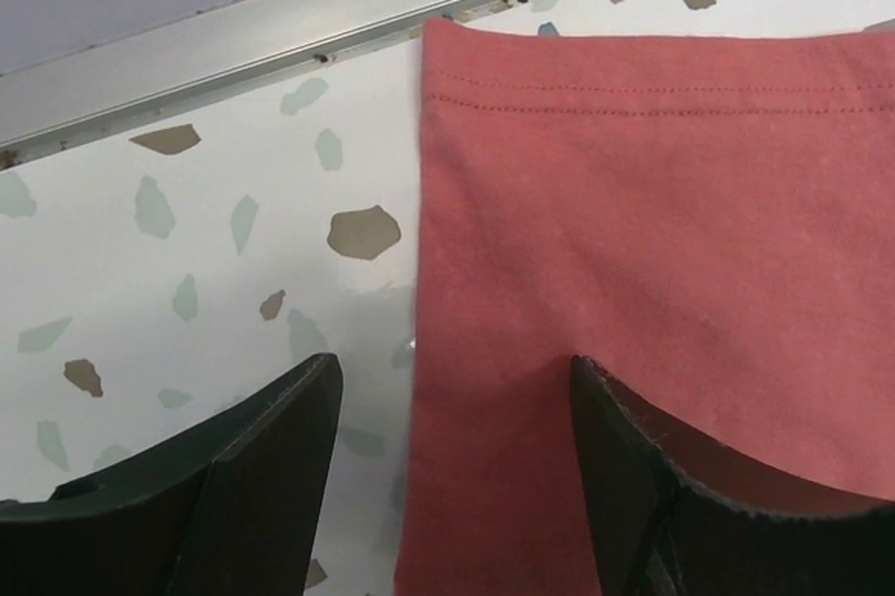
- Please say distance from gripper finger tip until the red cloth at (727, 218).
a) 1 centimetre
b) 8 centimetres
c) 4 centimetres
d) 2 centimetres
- b
